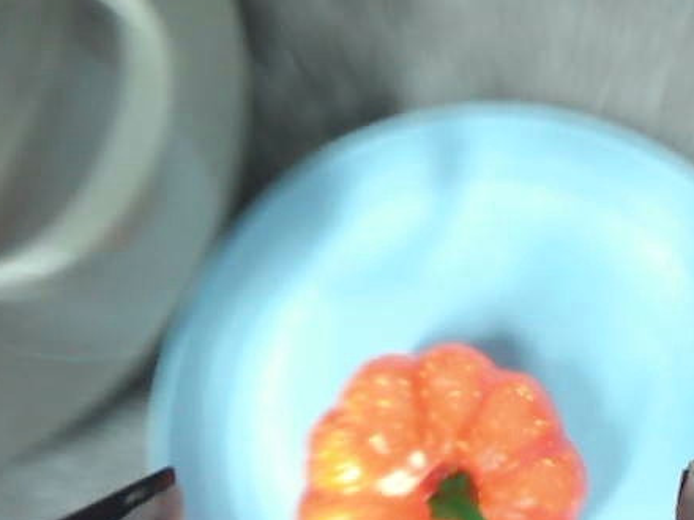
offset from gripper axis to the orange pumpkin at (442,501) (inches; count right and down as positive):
0.1, 1.0
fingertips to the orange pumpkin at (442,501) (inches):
1.6
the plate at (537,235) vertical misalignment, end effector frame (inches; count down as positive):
-0.9
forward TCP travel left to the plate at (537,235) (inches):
4.5
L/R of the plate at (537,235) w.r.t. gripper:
right
